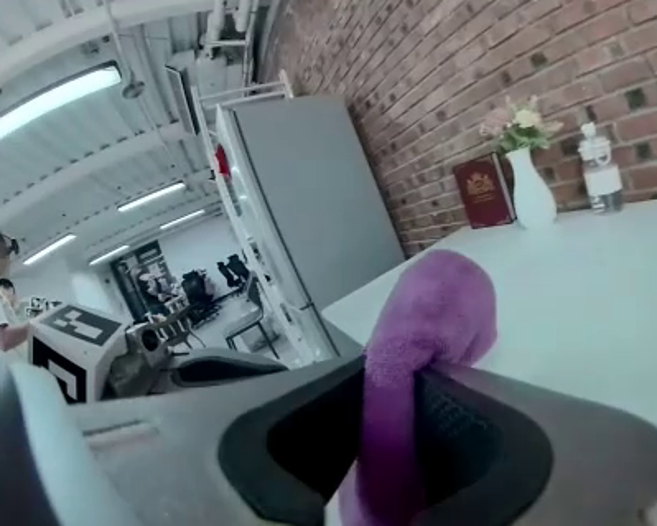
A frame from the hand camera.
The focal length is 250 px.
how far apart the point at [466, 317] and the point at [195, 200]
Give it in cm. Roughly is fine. approximately 523 centimetres
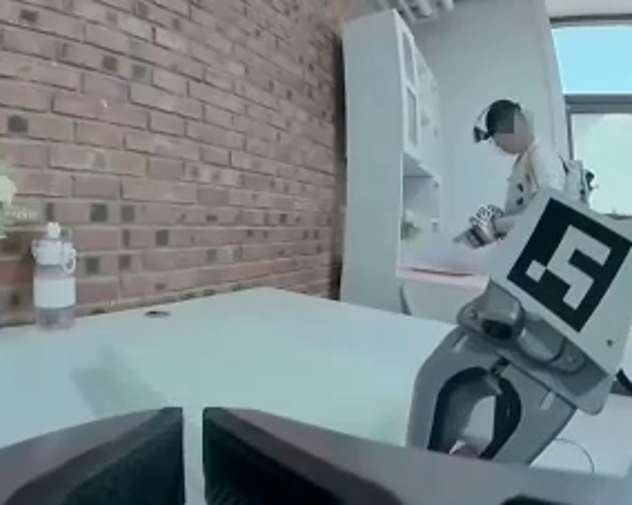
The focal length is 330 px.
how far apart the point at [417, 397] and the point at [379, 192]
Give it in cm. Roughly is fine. approximately 133 centimetres
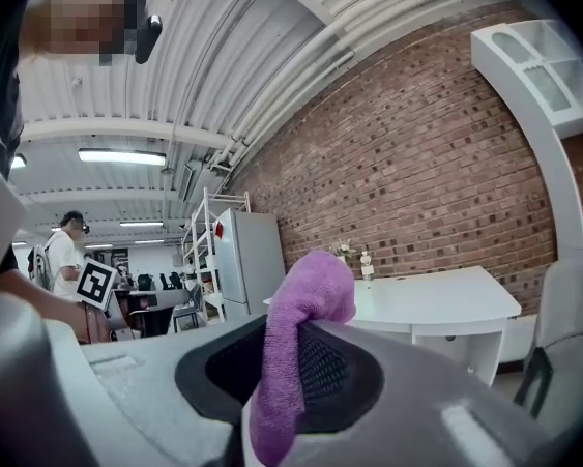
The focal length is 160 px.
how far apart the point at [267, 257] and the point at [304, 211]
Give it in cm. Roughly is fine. approximately 58 centimetres
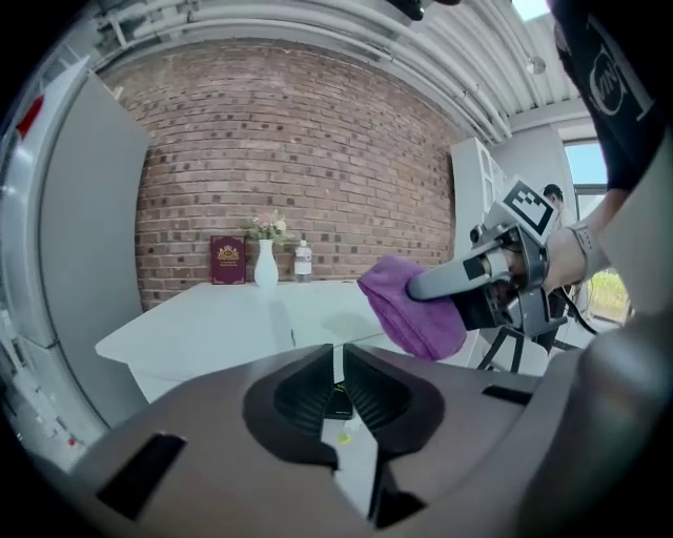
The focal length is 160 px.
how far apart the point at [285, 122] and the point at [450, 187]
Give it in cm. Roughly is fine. approximately 143 centimetres
